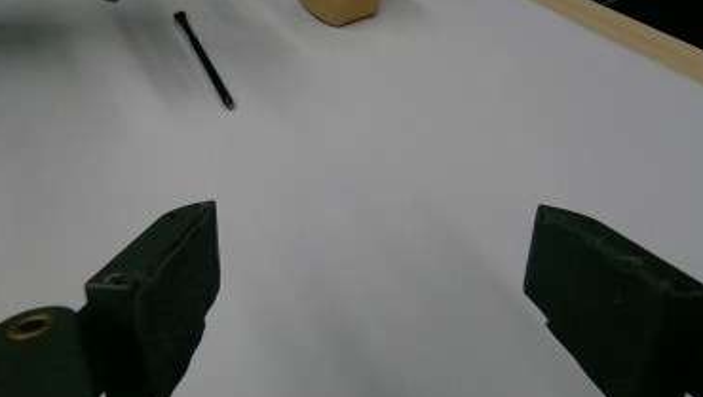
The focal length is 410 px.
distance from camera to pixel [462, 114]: 0.29 metres
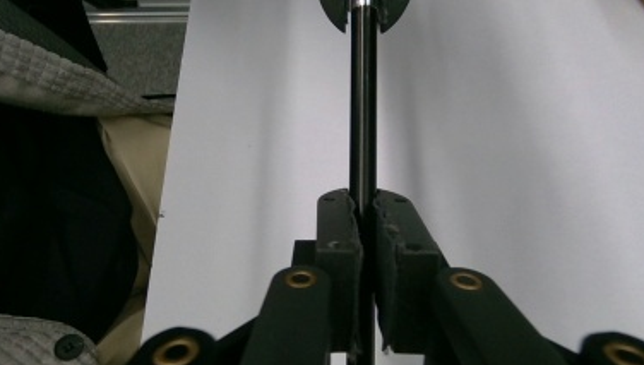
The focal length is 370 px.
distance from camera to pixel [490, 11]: 0.26 metres
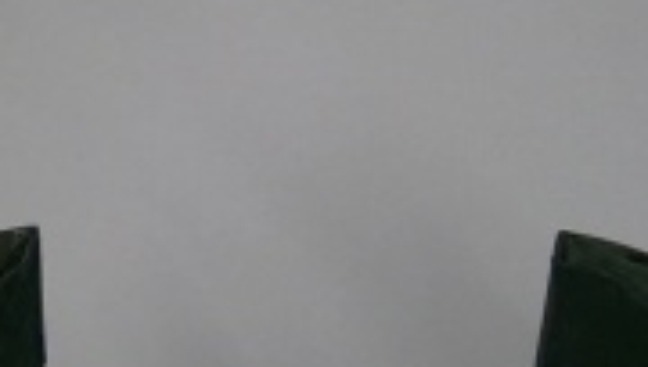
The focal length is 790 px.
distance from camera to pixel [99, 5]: 0.25 metres
